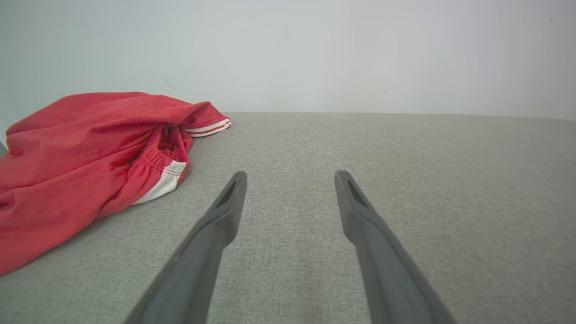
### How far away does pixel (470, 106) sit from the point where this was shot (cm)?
Estimated at 61.8 centimetres.

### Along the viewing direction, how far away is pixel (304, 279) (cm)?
I'd estimate 17.2 centimetres.

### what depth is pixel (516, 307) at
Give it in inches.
I'd say 6.0 inches.

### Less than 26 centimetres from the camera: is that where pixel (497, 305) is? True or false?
true

